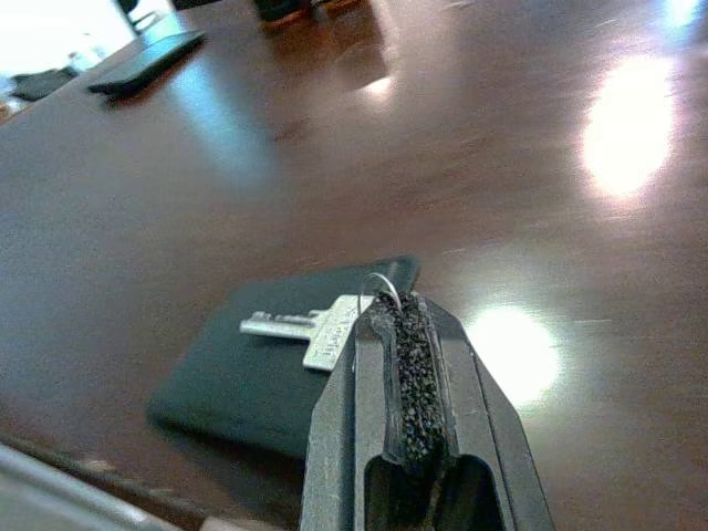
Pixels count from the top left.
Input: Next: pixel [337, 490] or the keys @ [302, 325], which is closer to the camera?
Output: pixel [337, 490]
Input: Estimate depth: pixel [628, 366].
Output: 11.7 cm
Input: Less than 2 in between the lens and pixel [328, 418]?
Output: no
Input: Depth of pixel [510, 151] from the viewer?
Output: 20.1 cm
